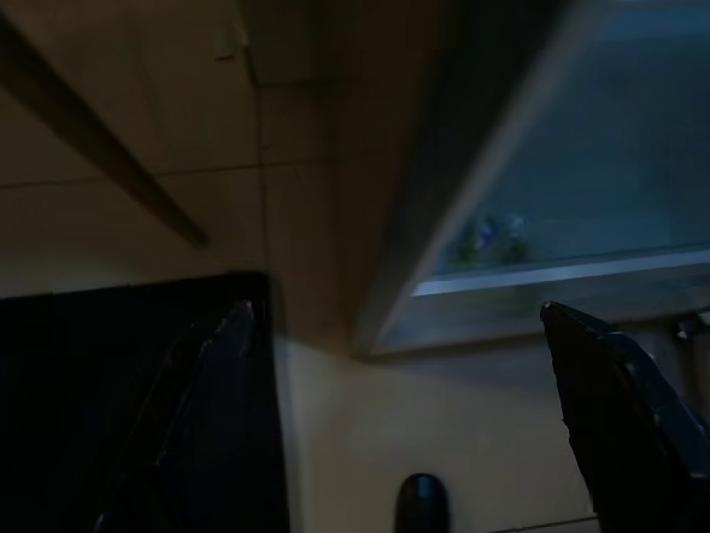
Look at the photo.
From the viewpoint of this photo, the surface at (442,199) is 7.0 in away.
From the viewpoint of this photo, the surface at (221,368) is 3.5 in away.
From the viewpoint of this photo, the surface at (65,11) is 33.7 in away.
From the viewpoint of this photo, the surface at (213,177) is 30.6 in away.
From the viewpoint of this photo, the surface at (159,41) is 33.5 in away.
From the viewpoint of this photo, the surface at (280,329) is 27.3 in away.
